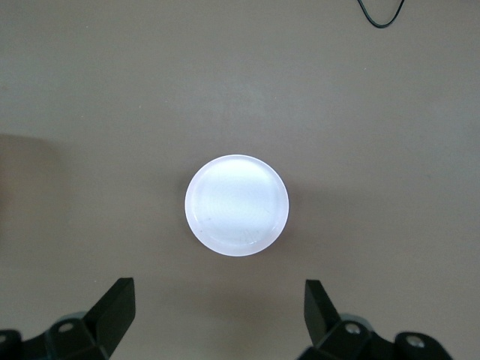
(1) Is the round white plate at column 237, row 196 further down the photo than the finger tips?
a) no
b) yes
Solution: a) no
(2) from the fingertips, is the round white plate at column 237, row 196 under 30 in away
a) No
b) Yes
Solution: b) Yes
